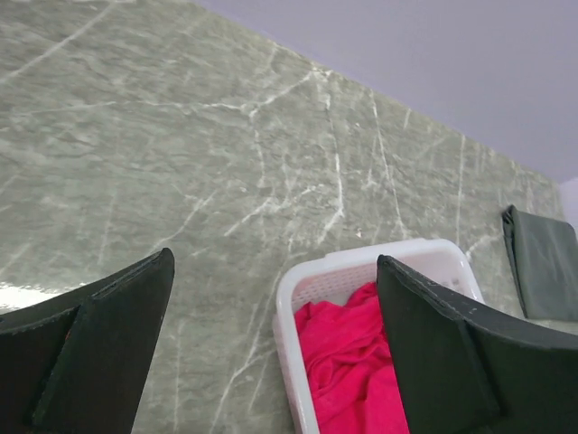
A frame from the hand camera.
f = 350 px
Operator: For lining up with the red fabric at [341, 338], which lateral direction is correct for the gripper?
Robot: Right
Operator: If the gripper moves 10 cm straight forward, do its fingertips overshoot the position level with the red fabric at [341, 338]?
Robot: Yes
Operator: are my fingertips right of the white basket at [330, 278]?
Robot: No
